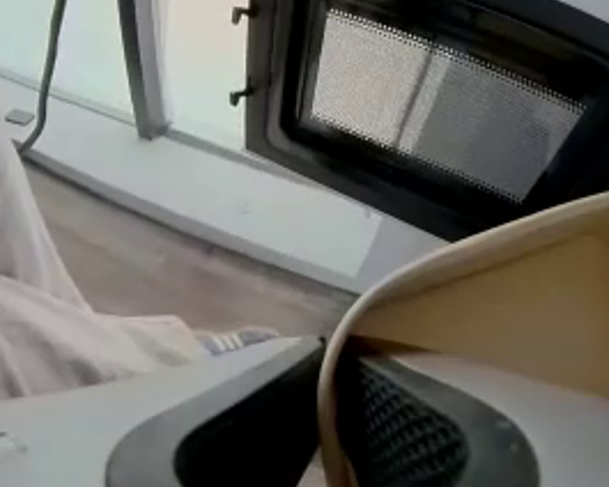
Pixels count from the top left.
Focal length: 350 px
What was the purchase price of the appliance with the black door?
The price of the appliance cannot be determined from the photo.
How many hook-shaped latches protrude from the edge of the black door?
Two hook-shaped latches protrude from the edge of the door.
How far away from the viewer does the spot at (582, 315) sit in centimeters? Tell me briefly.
Looks like 13.3 cm.
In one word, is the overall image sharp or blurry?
Blurry
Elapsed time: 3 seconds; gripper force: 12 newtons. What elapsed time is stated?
3 seconds
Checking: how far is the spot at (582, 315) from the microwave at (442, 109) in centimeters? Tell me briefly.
Close to 19.0 cm.
